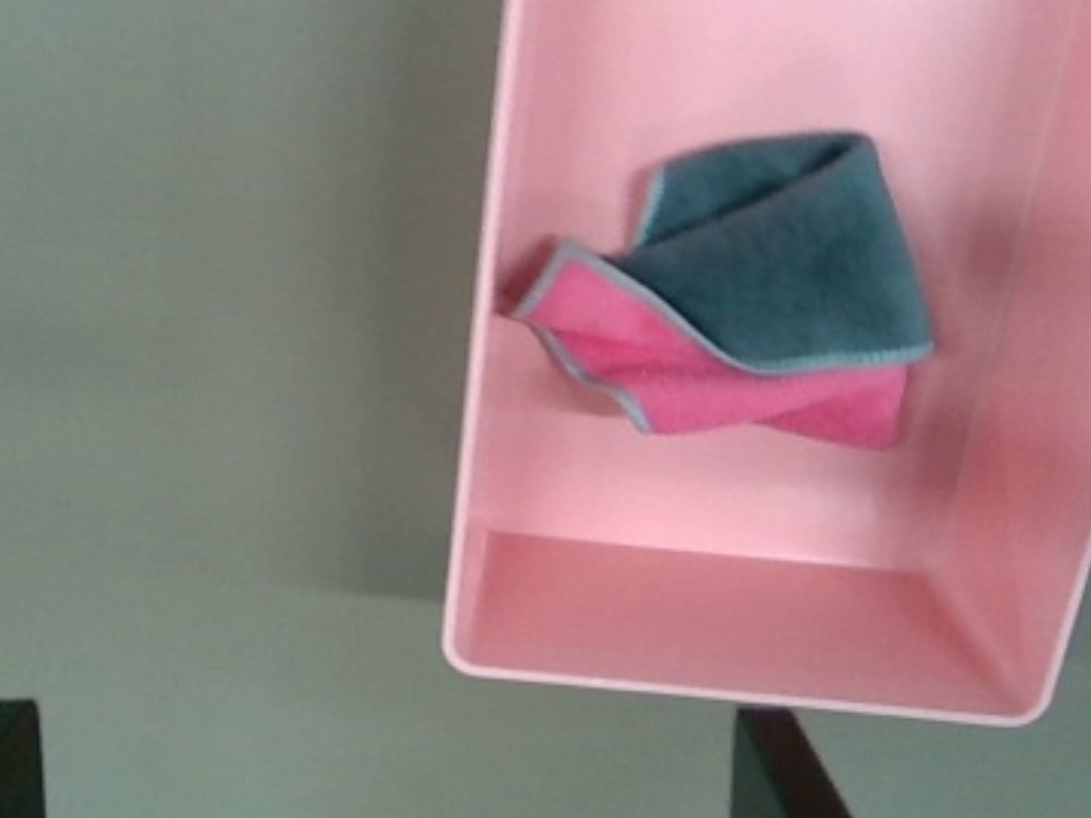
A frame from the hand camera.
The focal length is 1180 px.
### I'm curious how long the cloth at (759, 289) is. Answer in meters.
Maybe 0.167 meters.

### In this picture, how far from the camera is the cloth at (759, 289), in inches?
It's roughly 19.4 inches from the lens.

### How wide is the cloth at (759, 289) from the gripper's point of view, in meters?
Around 0.119 meters, I'd say.

